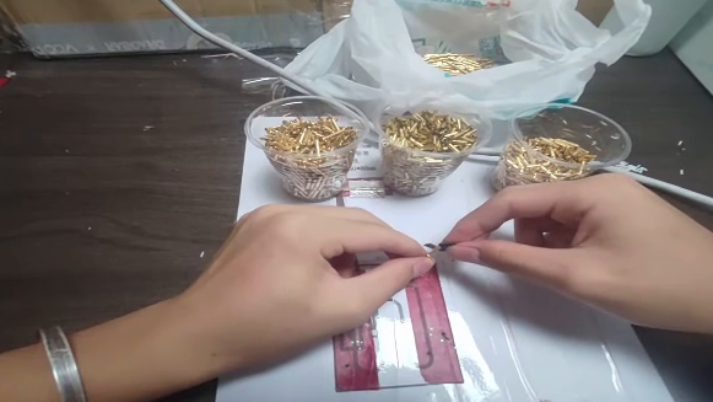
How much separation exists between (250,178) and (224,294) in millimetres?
134

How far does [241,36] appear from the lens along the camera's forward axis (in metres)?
0.35

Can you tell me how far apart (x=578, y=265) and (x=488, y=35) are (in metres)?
0.33

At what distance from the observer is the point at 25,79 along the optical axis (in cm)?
32.6

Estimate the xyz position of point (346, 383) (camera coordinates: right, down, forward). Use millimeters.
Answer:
(-5, 112, 173)

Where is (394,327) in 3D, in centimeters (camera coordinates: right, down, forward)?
(2.0, 8.6, 19.3)

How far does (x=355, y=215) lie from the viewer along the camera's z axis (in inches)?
7.14

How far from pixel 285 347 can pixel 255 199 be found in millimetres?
133

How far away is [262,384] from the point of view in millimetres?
172

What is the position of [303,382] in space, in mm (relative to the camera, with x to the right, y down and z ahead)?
(-24, 111, 173)

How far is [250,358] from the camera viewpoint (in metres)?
0.14

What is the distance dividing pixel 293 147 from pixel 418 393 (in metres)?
0.18

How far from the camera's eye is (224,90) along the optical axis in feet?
1.07

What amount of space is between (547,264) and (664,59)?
39.9 centimetres

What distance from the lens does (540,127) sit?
0.30 metres

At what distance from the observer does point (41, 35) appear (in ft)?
1.08

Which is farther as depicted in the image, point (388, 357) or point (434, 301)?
point (434, 301)

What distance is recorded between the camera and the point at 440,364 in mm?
181

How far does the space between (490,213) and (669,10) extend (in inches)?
14.18
